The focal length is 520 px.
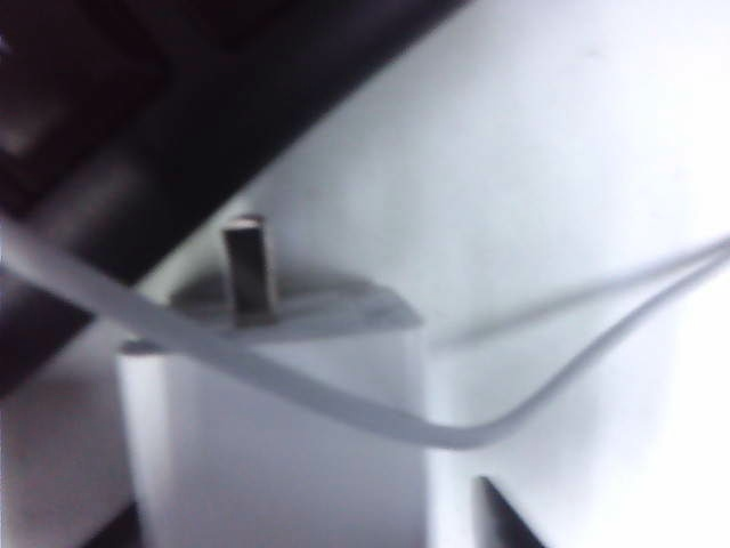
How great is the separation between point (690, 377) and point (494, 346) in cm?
5.0

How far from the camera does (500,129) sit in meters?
0.10

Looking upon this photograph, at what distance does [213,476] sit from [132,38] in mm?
59

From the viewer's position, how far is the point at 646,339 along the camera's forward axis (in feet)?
0.39

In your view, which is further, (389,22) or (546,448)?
(546,448)

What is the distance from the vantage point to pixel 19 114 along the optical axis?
62 mm

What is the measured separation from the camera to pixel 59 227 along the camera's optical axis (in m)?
0.07

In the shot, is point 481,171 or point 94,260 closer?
point 94,260

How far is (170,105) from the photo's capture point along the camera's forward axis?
67mm

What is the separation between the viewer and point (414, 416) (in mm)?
80

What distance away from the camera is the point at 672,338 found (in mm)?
119

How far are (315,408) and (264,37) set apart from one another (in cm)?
5.1

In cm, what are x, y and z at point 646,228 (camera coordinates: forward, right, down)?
(11.2, 5.8, -1.0)

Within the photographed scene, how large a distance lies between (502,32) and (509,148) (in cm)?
2.1

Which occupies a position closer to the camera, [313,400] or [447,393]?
[313,400]

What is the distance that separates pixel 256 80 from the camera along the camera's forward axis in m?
0.07

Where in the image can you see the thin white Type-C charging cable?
(378,420)

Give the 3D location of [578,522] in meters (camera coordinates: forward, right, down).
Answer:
(0.124, 0.049, 0.059)
